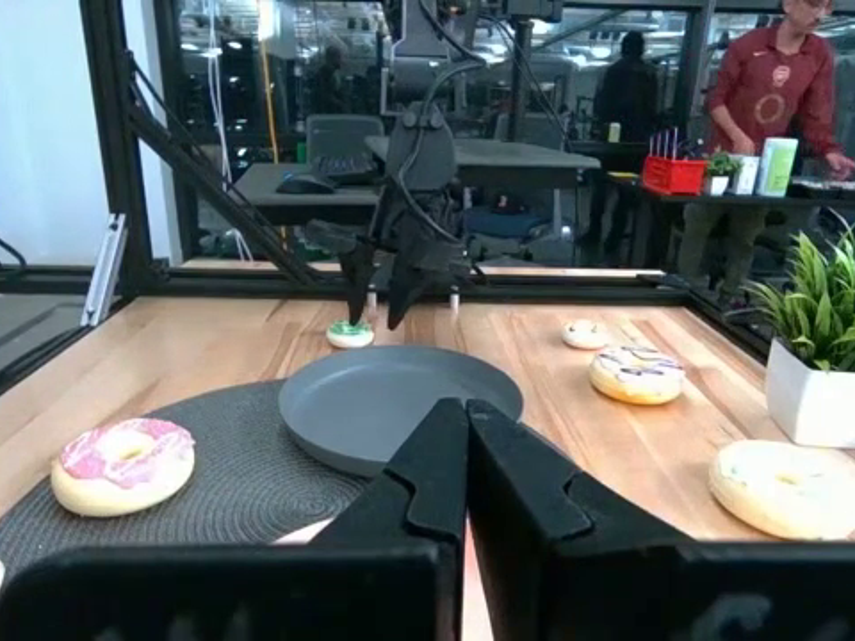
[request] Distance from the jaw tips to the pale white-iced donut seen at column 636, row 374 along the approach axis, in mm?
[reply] Looks like 365 millimetres.
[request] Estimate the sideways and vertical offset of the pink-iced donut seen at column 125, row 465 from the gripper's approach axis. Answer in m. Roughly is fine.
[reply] To center the pink-iced donut seen at column 125, row 465 on the tool axis, the gripper moves 0.19 metres to the left and 0.15 metres down.
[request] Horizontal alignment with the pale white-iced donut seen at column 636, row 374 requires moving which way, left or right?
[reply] Easy: right.
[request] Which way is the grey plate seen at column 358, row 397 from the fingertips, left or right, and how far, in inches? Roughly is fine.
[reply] 2 inches to the left, roughly.
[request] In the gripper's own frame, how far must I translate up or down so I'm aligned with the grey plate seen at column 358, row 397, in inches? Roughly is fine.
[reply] The TCP, moving up or down in the tool frame to center on the grey plate seen at column 358, row 397, needs to go 7 inches down.
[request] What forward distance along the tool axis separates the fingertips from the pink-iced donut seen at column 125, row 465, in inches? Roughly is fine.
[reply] The pink-iced donut seen at column 125, row 465 is 8 inches ahead.
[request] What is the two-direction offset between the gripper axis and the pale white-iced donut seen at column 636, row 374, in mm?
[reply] Move 186 millimetres to the right and 166 millimetres down.
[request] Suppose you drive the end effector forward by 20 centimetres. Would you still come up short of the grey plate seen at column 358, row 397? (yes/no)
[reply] Yes
